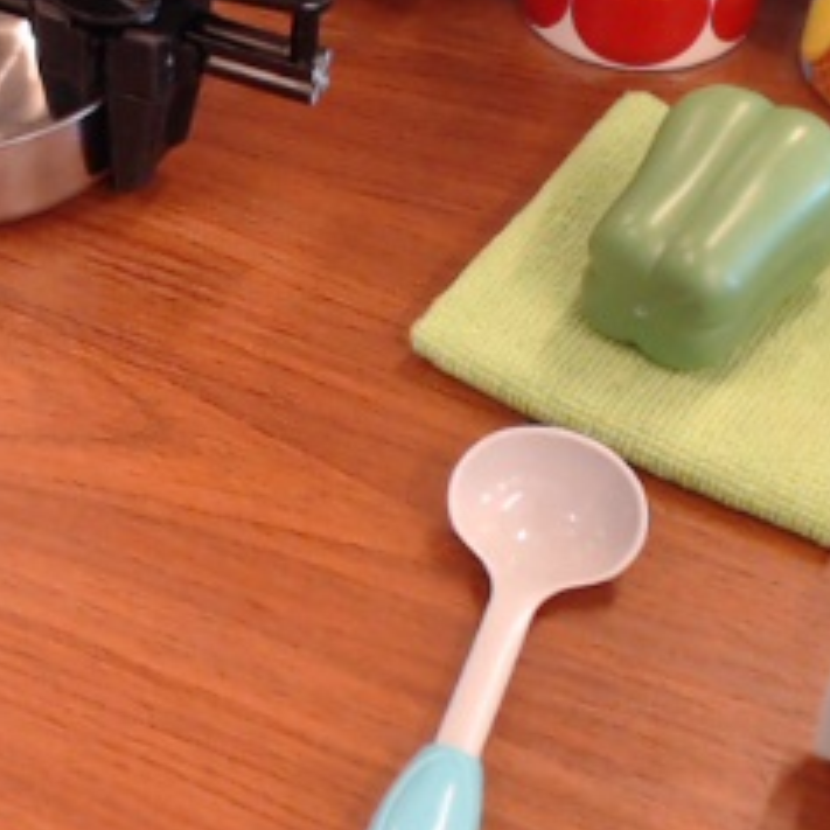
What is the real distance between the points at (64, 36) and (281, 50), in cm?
5.3
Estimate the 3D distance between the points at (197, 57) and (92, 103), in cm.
3.4
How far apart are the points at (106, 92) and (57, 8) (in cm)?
3.4
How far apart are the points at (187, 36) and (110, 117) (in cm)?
4.8
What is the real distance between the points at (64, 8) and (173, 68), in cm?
2.9
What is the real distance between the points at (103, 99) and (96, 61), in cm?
1.4
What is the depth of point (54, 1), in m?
0.500
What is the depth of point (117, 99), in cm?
53.7
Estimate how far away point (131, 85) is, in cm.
50.5
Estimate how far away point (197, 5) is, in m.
0.494
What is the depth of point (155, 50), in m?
0.494
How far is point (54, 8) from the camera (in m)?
0.500
